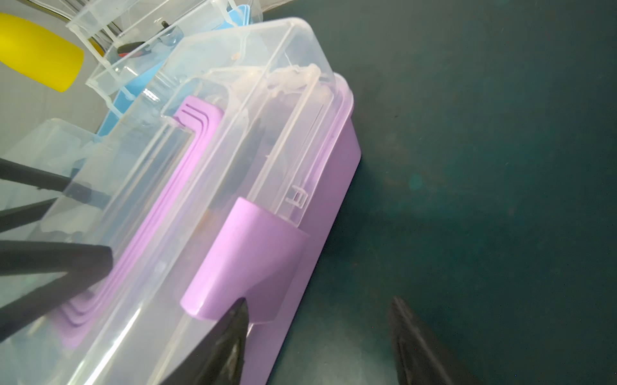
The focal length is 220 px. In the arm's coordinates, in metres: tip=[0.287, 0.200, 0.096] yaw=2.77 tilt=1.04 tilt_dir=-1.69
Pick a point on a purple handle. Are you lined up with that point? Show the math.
Purple handle: at (249, 265)
Going straight down, the gripper lands at: (353, 319)
Offset right in the picture ≈ -0.028 m
Offset up in the picture ≈ 0.018 m
Picture right, in the arm's axes = (cos(yaw), sin(yaw)) = (cos(2.77), sin(2.77)) = (-0.932, 0.363)
Picture up, in the arm's axes = (-sin(yaw), cos(yaw)) = (-0.363, -0.932)
Move = offset right × picture right + offset up × picture up = -0.028 × (-0.932, 0.363) + 0.018 × (-0.363, -0.932) = (0.020, -0.027) m
Target = tip + move = (0.287, 0.200) + (0.020, -0.027) = (0.307, 0.173) m
Distance to move = √(0.020² + (-0.027)²) = 0.034 m
Lined up (within 0.02 m)? 0.034 ≥ 0.02, so no
